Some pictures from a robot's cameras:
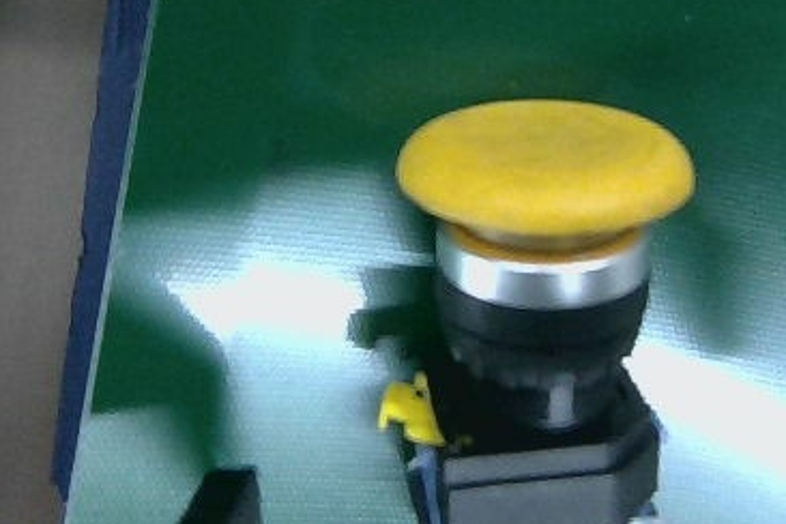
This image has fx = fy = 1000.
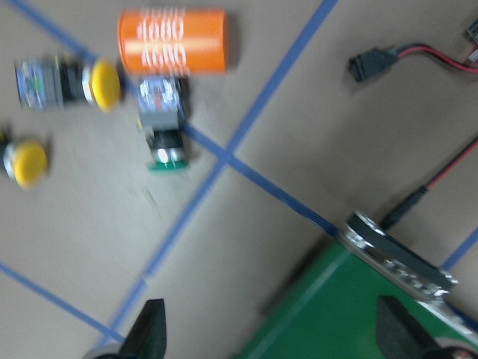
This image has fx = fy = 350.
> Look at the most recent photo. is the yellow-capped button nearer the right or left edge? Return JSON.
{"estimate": "left"}
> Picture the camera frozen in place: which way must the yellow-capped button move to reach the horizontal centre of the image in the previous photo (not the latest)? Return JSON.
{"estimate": "left"}
